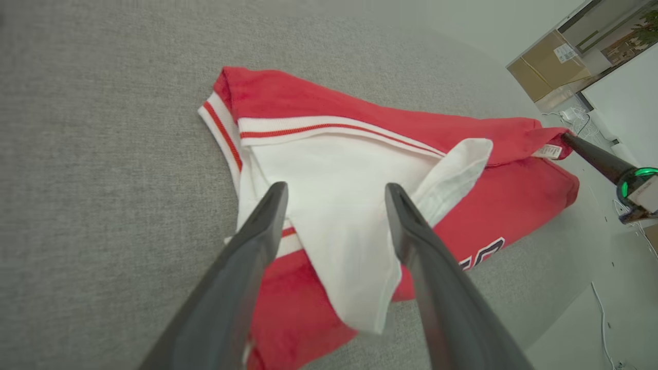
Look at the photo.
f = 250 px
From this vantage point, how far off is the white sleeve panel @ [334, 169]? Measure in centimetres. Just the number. 15.7
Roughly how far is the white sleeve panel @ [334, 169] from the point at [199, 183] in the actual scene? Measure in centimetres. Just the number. 7.7
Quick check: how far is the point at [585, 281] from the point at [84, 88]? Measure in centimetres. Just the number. 55.5
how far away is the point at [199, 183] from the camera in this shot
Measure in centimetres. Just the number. 13.1
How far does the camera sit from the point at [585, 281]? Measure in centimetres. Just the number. 32.4
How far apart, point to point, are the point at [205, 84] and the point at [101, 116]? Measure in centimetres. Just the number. 5.8
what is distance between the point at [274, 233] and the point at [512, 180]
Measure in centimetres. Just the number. 30.0
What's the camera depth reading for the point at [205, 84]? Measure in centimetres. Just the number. 15.6
